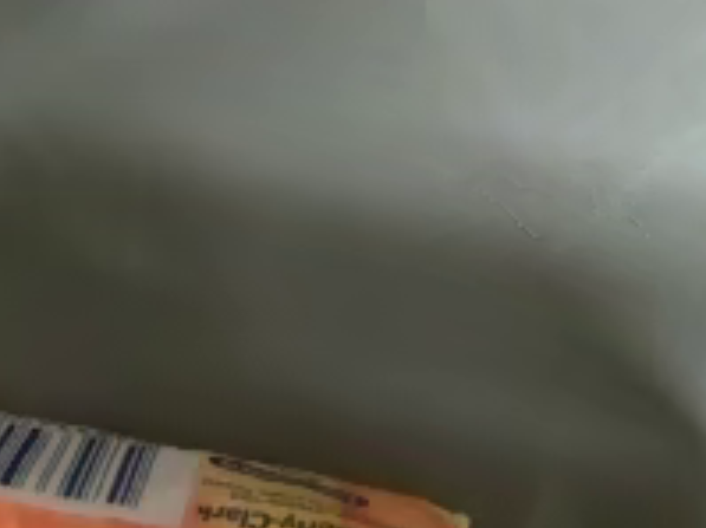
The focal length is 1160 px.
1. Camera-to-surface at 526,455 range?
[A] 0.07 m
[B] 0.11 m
[B]
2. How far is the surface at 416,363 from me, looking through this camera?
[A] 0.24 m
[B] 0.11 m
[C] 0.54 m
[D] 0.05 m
[B]
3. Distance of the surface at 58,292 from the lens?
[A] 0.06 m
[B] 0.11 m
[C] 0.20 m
[B]
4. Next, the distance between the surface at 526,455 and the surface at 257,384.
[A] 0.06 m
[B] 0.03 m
[B]
